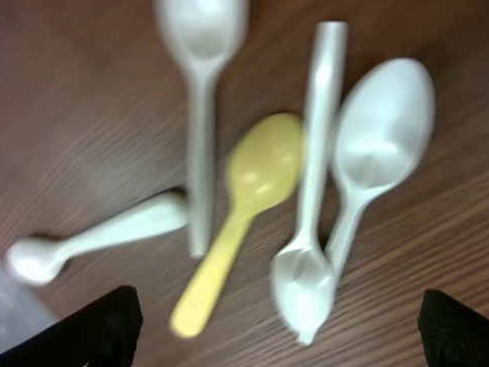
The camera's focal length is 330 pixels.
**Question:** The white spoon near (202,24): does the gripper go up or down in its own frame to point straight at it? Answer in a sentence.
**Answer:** Move the gripper up.

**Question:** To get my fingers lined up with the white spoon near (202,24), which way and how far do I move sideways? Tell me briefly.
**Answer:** For the white spoon near (202,24): 1.4 in left.

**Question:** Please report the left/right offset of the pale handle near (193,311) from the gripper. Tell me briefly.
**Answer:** 2.1 in left, approximately.

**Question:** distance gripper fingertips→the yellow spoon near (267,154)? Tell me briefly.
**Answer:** roughly 3.1 in

